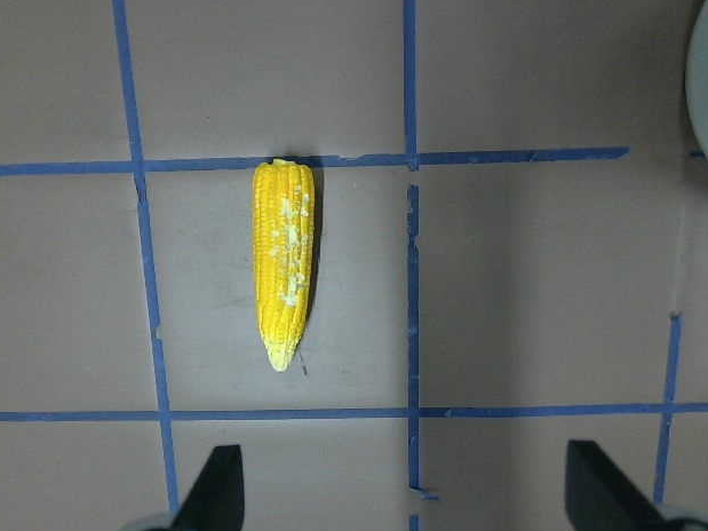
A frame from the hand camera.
Estimate the distance from the camera to the surface at (394, 76). Roughly is fine.
=> approx. 44 centimeters
The surface at (567, 484) — depth? Roughly is fine.
=> approx. 14 centimeters
If I'm looking through this camera, how far away is the surface at (430, 472)? Roughly is fine.
=> approx. 53 centimeters
What distance is the surface at (136, 203) from the camera at? Roughly is fine.
=> approx. 48 centimeters
What's the depth to the surface at (209, 127)? Roughly is fine.
=> approx. 46 centimeters
distance from camera to the surface at (636, 192)? Roughly is fine.
=> approx. 46 centimeters
Give the depth of the surface at (404, 272) relative to the camera. Roughly is fine.
=> approx. 48 centimeters
How far do you reckon the surface at (567, 484) is from the surface at (636, 192)? Roughly is fine.
=> approx. 39 centimeters
